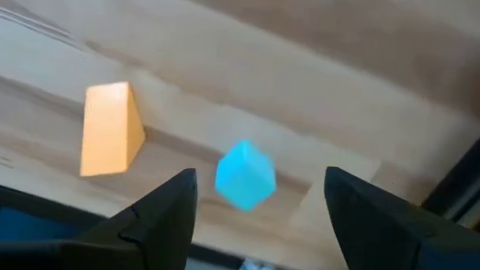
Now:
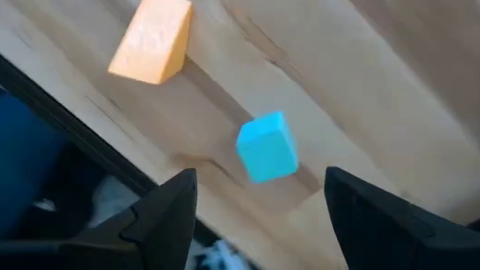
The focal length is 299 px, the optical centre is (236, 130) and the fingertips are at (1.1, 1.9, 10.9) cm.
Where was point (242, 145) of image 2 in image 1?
[222, 182]
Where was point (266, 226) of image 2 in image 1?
[278, 234]
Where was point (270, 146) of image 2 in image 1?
[246, 174]
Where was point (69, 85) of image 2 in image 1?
[63, 187]
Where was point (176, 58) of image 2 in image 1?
[135, 134]
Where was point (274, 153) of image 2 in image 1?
[252, 179]
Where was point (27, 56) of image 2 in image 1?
[15, 177]
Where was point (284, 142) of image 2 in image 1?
[255, 169]
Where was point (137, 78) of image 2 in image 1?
[108, 170]
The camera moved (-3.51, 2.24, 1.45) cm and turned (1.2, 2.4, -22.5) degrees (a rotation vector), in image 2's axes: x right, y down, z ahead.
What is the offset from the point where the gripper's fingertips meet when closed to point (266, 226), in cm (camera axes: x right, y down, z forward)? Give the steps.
Same point in image 1: (278, 234)
Lens distortion: small
Corrected for the turn = (278, 234) rotated by (-1.2, -2.4, 22.5) degrees = (222, 247)
Shift in x = 222 − 266 = -44 px
Pixels from centre = 222 − 236 = -14 px
Depth = (focal length × move right − pixels from centre × move ahead) / shift = (299 × (-3.51) − (-14) × 1.45) / (-44) = (-1049.49 − (-20.3)) / (-44) = -1029.19 / (-44) = 23.4 cm
Right of the camera = (x − centre x) × depth / focal length = (266 − 236) × 23.4 / 299 = 2.3 cm
Down from the camera = (y − centre y) × depth / focal length = (226 − 130) × 23.4 / 299 = 7.5 cm
Offset = (right, down, depth) − fingertips = (2.3, 7.5, 23.4) − (1.1, 1.9, 10.9) = (1.2, 5.6, 12.5) cm
Between the fingers? no
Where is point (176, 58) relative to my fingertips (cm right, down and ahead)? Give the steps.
Same point in image 1: (135, 134)
Lens distortion: small
Corrected for the turn = (135, 134) rotated by (-1.2, -2.4, 22.5) degrees = (126, 98)
Shift in x = 126 − 176 = -50 px
Pixels from centre = 126 − 236 = -110 px
Depth = (focal length × move right − pixels from centre × move ahead) / shift = (299 × (-3.51) − (-110) × 1.45) / (-50) = (-1049.49 − (-159.5)) / (-50) = -889.99 / (-50) = 17.8 cm
Right of the camera = (x − centre x) × depth / focal length = (176 − 236) × 17.8 / 299 = -3.6 cm
Down from the camera = (y − centre y) × depth / focal length = (58 − 130) × 17.8 / 299 = -4.3 cm
Offset = (right, down, depth) − fingertips = (-3.6, -4.3, 17.8) − (1.1, 1.9, 10.9) = (-4.7, -6.2, 6.9) cm
Between the fingers? no
